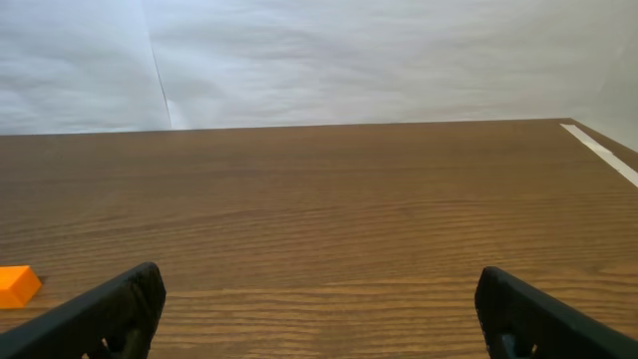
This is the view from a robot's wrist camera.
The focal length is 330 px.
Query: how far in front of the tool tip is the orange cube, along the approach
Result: Approx. 0.103 meters
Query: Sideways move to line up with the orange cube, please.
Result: Left 0.274 meters
